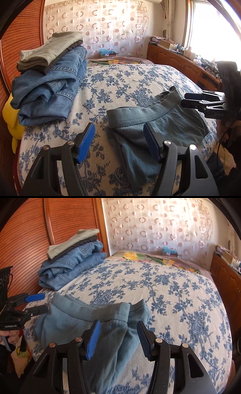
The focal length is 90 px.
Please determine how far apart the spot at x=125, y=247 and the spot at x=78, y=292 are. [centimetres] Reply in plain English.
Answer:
distance from the spot at x=125, y=247 to the spot at x=78, y=292 is roughly 206.6 cm
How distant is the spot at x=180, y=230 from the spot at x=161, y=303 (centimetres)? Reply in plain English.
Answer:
The segment joining the spot at x=161, y=303 and the spot at x=180, y=230 has a length of 192.1 cm.
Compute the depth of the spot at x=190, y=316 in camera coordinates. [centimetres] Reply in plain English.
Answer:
In this image, the depth of the spot at x=190, y=316 is roughly 14.9 cm.
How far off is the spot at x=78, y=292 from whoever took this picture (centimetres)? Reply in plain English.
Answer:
The spot at x=78, y=292 has a depth from the camera of 25.4 cm.
